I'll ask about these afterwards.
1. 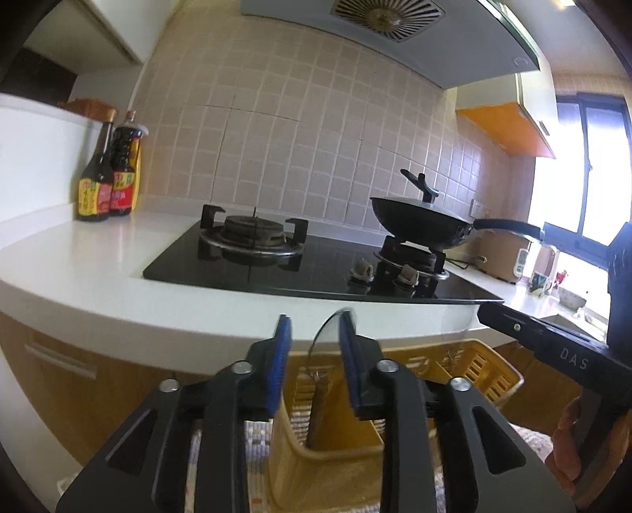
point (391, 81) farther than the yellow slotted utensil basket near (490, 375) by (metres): 0.55
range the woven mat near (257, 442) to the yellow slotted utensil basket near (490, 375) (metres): 0.23
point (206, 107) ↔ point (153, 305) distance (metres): 0.68
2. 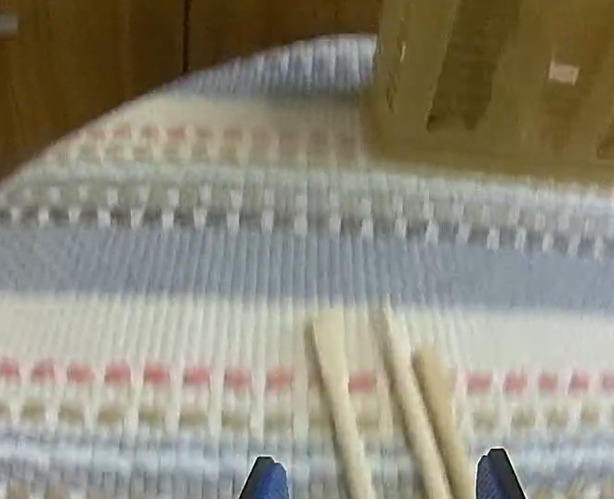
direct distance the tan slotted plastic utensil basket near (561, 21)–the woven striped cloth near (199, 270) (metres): 0.17
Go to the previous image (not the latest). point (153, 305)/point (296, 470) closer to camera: point (296, 470)
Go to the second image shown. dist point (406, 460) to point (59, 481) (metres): 0.10
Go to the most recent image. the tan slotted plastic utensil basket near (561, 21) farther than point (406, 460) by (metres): 0.04
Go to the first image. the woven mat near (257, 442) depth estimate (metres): 0.19
